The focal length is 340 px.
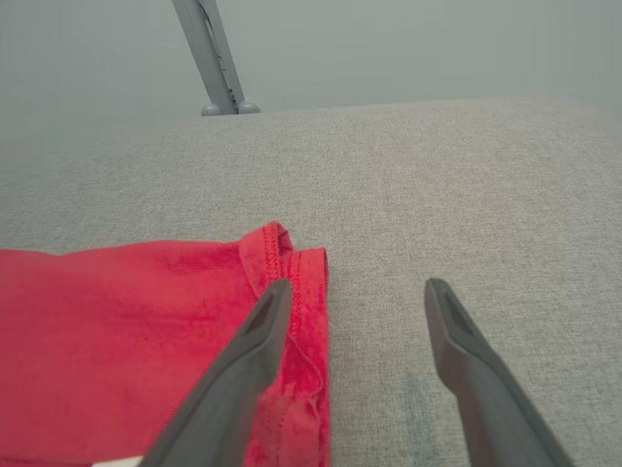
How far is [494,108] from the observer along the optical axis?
304 mm

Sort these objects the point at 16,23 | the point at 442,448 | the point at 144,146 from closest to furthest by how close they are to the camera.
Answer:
the point at 442,448 → the point at 144,146 → the point at 16,23

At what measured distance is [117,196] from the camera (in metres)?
0.254

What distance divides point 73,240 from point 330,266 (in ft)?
0.529

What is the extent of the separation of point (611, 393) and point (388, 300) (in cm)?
10.4

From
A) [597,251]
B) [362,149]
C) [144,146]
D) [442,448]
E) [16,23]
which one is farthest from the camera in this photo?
[16,23]

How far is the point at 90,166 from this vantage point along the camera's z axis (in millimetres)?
296

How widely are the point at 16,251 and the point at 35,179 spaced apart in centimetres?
11.3

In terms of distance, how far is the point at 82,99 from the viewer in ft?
2.262

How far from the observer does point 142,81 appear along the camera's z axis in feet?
2.146

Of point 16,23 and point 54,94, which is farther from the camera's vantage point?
point 54,94

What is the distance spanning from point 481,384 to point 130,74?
748mm

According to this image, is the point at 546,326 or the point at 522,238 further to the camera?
the point at 522,238

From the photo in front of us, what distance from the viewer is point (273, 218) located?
0.215m

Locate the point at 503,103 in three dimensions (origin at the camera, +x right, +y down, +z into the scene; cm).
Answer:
(18.3, -12.6, 31.2)

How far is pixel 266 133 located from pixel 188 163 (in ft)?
0.231

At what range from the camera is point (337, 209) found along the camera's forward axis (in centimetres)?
21.7

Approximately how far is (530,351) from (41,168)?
37.8 cm

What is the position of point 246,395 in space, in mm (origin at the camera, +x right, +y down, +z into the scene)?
(-14, 36, 74)

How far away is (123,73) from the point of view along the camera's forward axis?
2.122 ft

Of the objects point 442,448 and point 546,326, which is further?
point 546,326

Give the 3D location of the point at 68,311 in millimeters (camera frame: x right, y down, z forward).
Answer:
(-109, 36, 162)

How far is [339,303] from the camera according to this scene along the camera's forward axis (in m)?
0.170
